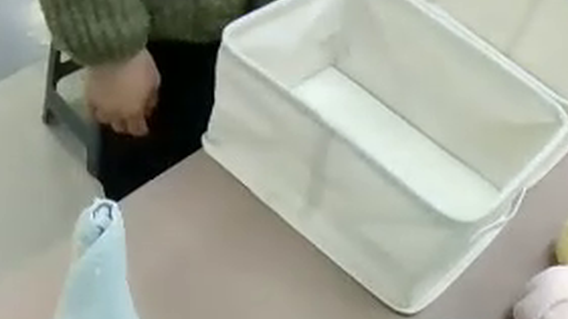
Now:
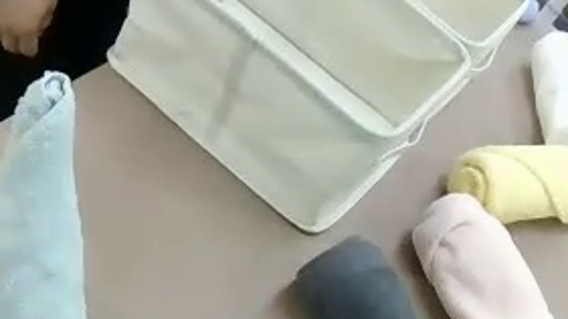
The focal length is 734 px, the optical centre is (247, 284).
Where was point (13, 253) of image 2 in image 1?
out of view
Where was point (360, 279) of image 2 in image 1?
out of view
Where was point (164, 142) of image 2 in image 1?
[259, 227]
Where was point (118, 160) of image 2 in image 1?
[211, 249]
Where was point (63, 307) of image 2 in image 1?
out of view
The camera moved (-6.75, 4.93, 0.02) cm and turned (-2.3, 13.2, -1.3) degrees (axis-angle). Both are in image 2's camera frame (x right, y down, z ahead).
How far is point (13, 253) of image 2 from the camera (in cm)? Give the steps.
Same point in image 1: out of view, so can't triangulate
Estimated depth ≈ 40.9 cm
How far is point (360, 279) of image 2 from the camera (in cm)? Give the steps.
Same point in image 1: out of view, so can't triangulate
Estimated depth ≈ 57.1 cm
